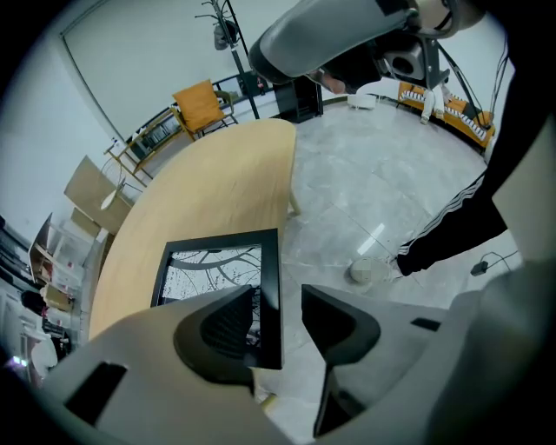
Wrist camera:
Operator: Tell me: the point at [215, 156] or the floor at [373, 191], which is nearer the camera?
Robot: the point at [215, 156]
Operator: If I drew a straight line from the floor at [373, 191] to the point at [205, 164], how long would it be?
Robot: 83.3 cm
Operator: The point at [241, 144] is how far from the camera?
Robot: 28.4 cm
Operator: Estimate depth: the point at [252, 215].
Robot: 15.7 cm
Operator: The point at [248, 129] closer than the point at [333, 247]? Write 1 for yes and 0 for no.
Robot: 1
Operator: I'm checking: the point at [208, 207] further than 40 cm from the camera? Write 1 for yes and 0 for no.
Robot: 0
